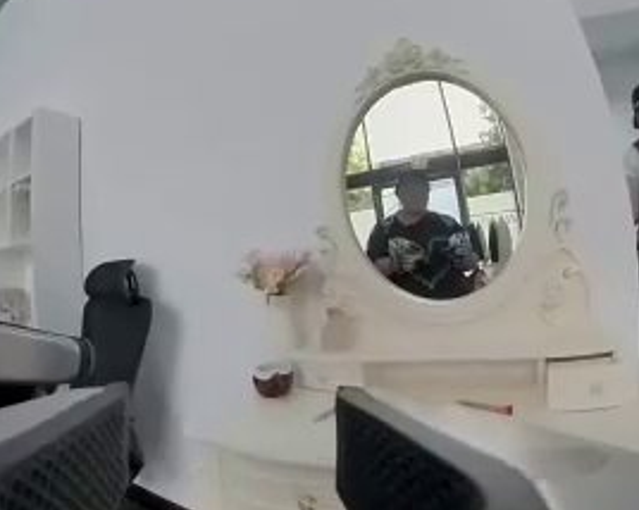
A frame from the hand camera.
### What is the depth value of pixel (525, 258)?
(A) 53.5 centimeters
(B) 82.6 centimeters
B

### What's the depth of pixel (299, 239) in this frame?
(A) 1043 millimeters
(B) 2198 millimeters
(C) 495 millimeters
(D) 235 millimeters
A

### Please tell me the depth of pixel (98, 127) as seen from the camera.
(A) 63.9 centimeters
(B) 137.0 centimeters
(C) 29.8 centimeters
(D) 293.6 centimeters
B

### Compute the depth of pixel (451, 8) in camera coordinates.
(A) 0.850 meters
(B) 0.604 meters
A

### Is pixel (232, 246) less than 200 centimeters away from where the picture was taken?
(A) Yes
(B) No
A

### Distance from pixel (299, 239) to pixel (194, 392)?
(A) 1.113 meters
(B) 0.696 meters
B

